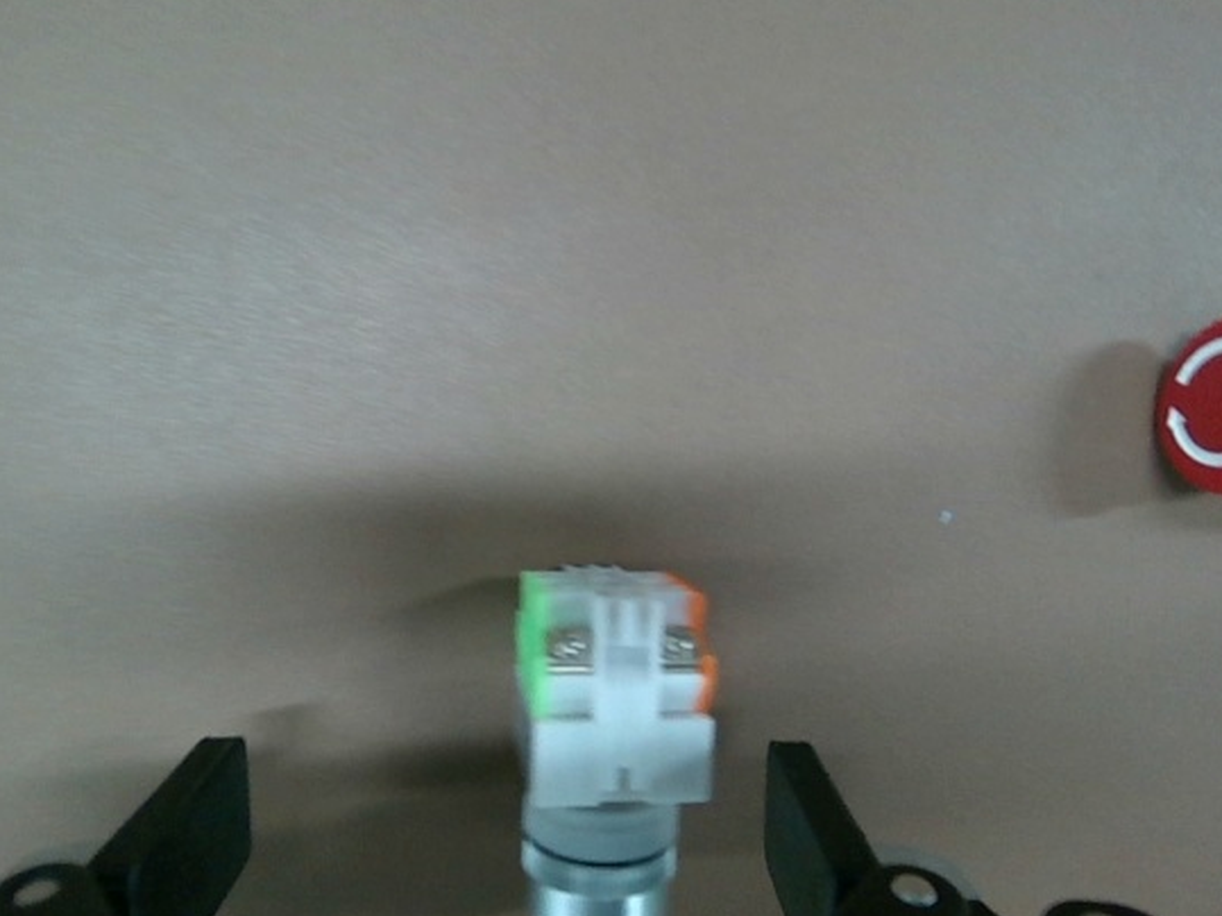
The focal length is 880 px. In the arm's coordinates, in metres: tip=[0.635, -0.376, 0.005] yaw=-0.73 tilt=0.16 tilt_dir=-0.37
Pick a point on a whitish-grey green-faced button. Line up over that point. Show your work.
Whitish-grey green-faced button: at (615, 747)
Where the gripper would land: (509, 761)
Offset right in the image ≈ 0.015 m
Offset up in the image ≈ 0.011 m
Image right, in the arm's axes = (cos(yaw), sin(yaw)) = (cos(-0.73), sin(-0.73)) = (0.745, -0.667)
Image up, in the arm's axes = (-sin(yaw), cos(yaw)) = (0.667, 0.745)
Move = offset right × image right + offset up × image up = 0.015 × (0.745, -0.667) + 0.011 × (0.667, 0.745) = (0.019, -0.002) m
New position = tip + move = (0.635, -0.376) + (0.019, -0.002) = (0.654, -0.378) m
Length of the move = √(0.019² + (-0.002)²) = 0.019 m
Lined up before moving (within 0.02 m)? 0.019 < 0.02, so yes
